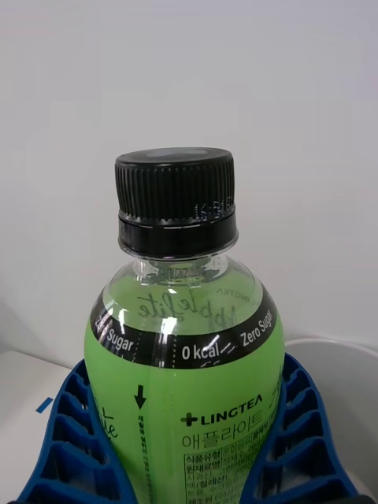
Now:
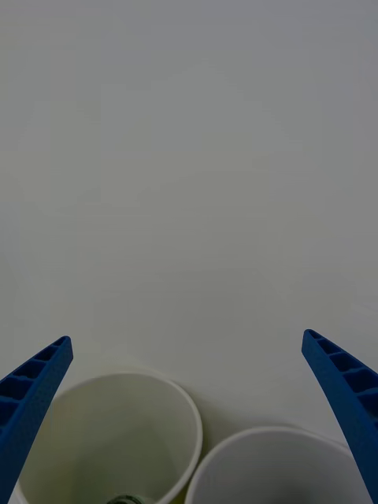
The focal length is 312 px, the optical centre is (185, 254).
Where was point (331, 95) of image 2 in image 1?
[320, 15]
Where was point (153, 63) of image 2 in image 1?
[133, 14]
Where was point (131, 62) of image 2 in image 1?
[112, 17]
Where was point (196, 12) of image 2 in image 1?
out of view
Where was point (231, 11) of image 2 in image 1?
out of view
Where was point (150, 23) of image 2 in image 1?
out of view
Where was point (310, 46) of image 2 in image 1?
out of view
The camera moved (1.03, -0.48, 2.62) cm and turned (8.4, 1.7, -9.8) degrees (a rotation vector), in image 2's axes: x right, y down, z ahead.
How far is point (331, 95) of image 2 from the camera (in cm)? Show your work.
Same point in image 1: (320, 15)
Lens distortion: too large to triangulate
Depth ≈ 26.5 cm
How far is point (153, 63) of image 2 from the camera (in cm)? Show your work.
Same point in image 1: (133, 14)
Lens distortion: too large to triangulate
Depth ≈ 33.5 cm
